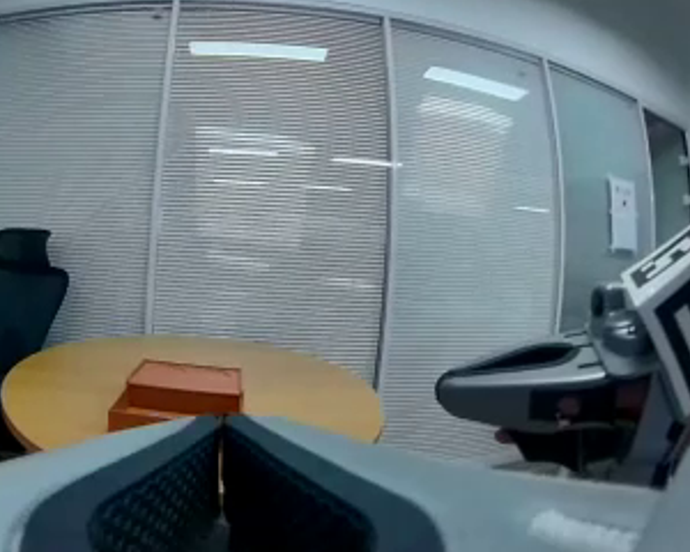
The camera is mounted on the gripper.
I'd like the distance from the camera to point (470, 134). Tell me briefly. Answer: Looks like 182.3 centimeters.
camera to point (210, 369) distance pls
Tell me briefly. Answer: About 77.7 centimeters.
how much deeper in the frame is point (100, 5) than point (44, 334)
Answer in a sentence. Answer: It's 16.9 centimeters deeper.
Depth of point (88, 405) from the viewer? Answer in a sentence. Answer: The depth is 58.2 centimeters.
